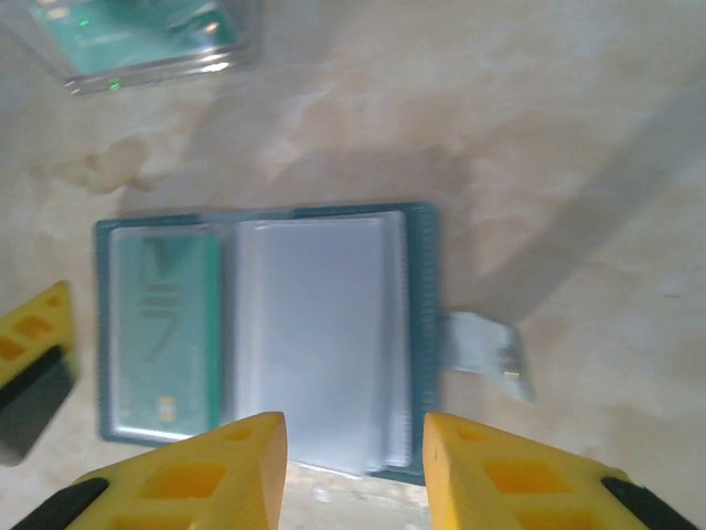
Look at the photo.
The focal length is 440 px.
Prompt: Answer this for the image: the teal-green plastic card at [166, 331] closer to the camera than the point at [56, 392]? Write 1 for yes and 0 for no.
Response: 0

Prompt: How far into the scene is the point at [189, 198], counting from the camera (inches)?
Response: 7.8 inches

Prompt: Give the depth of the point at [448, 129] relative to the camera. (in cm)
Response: 16.6 centimeters

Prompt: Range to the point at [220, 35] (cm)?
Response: 17.9 centimeters

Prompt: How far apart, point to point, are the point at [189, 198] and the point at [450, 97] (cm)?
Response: 12.1 centimeters

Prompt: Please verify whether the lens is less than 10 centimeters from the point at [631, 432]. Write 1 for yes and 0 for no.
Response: 0

